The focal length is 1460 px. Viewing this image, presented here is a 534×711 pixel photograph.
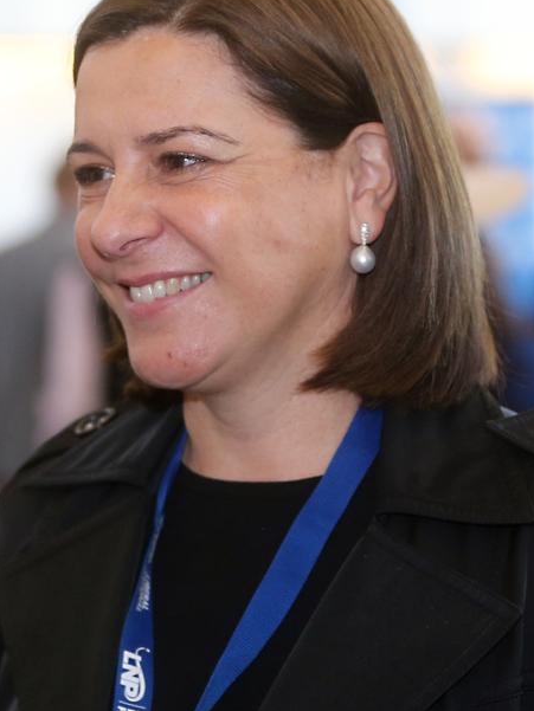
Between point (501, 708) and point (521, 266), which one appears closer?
point (501, 708)

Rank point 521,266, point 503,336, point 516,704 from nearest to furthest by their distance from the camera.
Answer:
point 516,704, point 503,336, point 521,266

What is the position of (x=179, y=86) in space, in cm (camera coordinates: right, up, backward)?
(-9, 28, -155)

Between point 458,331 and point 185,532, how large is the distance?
0.40m

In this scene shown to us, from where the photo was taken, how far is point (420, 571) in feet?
5.11

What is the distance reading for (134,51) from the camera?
5.19 ft

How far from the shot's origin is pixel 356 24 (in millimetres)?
1608

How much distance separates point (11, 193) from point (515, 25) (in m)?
3.94

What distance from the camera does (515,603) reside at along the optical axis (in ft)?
4.91

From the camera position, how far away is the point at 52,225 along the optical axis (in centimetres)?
585

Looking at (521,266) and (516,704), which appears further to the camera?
(521,266)

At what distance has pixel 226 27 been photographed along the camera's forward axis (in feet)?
5.11

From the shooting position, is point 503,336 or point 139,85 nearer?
point 139,85

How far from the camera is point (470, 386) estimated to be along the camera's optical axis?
5.68 feet

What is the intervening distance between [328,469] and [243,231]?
0.29 meters

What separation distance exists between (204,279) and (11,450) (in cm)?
456

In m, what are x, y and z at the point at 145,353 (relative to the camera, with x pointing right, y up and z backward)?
(-0.14, 0.00, -1.63)

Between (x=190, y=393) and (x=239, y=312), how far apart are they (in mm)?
201

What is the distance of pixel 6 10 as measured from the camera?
10013 millimetres

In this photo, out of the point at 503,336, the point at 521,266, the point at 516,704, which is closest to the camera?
the point at 516,704

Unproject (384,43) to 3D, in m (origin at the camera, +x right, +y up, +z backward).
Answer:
(0.13, 0.35, -1.63)

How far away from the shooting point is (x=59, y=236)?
5765 mm

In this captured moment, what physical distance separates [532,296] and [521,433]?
25.4 ft
